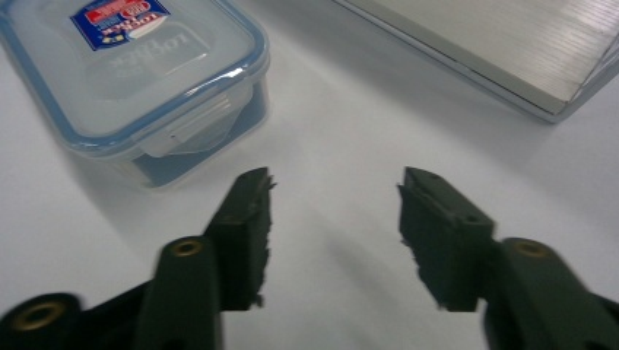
The spot at (x=139, y=220) is how far from the camera? [inches]
=> Estimated at 6.0 inches.
The spot at (x=283, y=266) is how far from the camera? [inches]
=> Estimated at 5.6 inches.
The spot at (x=342, y=241) is how far from the camera? [inches]
=> Estimated at 5.8 inches.
The spot at (x=228, y=115) is how far from the camera? [inches]
=> Estimated at 5.6 inches.
The spot at (x=402, y=253) is how far from the camera? [inches]
=> Estimated at 5.7 inches.
The spot at (x=469, y=149) is how far from the camera? [inches]
=> Estimated at 6.6 inches.
How far off is the spot at (x=101, y=285) from whoever took this picture? [inches]
=> Around 5.5 inches.
Quick check: how far is the spot at (x=342, y=241) from the spot at (x=228, y=115)? [inches]
=> Close to 3.0 inches.
